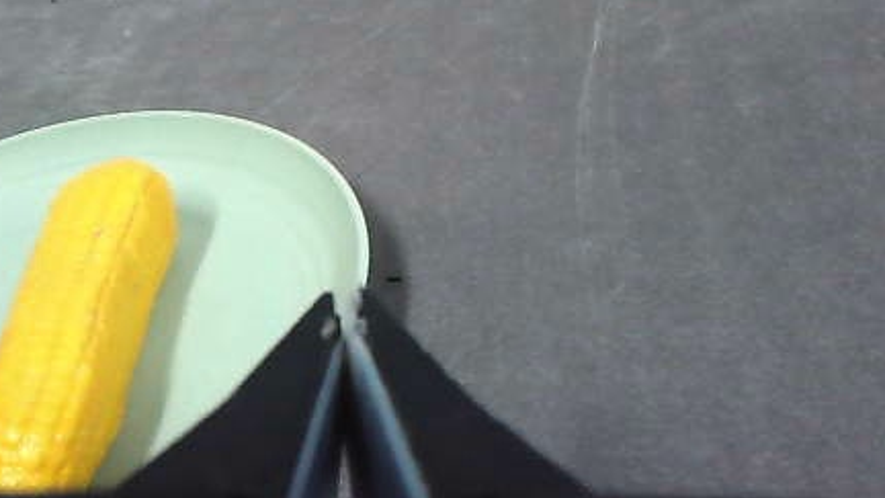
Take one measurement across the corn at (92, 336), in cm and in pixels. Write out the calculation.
Physical size ≈ 3.9 cm
Edge pixels: (10, 310), (139, 352)
Size in the image = √((139 − 10)² + (352 − 310)²) = 136 px
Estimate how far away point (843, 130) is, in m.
0.35
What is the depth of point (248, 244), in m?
0.33
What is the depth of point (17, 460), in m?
0.23
